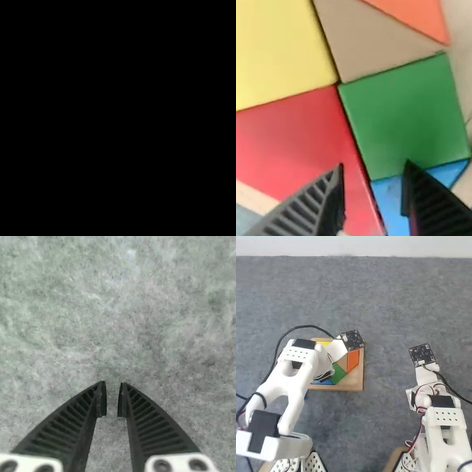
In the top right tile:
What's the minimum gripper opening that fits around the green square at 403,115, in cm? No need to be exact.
3 cm
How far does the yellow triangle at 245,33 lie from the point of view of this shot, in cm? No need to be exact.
10 cm
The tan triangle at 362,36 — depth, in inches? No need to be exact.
4 in
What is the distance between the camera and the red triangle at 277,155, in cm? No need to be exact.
12 cm
